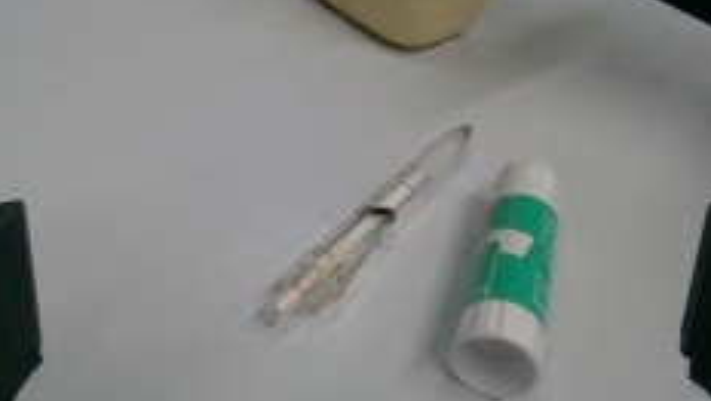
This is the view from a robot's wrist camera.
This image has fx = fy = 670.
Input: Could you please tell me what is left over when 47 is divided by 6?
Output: A remainder of 5
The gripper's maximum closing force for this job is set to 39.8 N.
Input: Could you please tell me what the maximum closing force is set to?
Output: 39.8 N
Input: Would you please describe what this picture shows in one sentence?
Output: A clear pen and a green and white tube lie on a pale surface, with part of a yellowish object at the top and dark gripper fingers at the sides.
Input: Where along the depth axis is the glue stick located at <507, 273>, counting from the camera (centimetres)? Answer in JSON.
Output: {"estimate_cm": 20.5}
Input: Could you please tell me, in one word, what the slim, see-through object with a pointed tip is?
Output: Pen
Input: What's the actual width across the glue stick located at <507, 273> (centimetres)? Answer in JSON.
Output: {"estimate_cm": 2.4}
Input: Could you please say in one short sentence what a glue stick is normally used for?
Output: It is used to stick paper and other light materials together.
